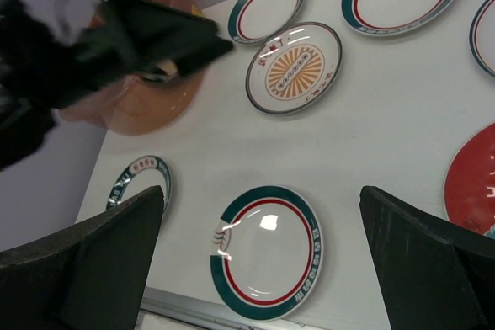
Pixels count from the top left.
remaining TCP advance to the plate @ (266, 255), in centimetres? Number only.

12.8

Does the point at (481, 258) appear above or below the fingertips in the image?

below

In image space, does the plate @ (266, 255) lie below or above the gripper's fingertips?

below

